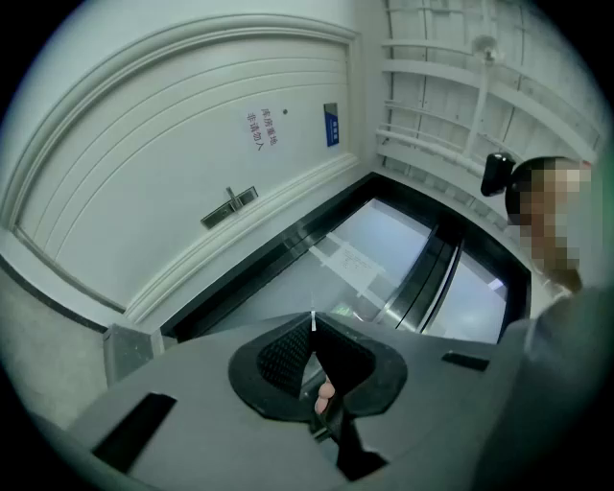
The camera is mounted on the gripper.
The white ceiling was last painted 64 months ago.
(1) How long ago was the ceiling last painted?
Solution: It was last painted 64 months ago.
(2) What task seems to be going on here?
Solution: It looks like someone is getting ready to open a closed door, though it hasn't been touched yet.
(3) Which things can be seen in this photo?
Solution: A white door with a metal handle, a blue plaque and a paper sign, some black-framed glass, and a grey and black gripper.
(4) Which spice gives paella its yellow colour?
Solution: Saffron
(5) How far back from the lens is the point at 313,321?
Solution: 3.9 inches
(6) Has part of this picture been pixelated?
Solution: Yes, at the right side.
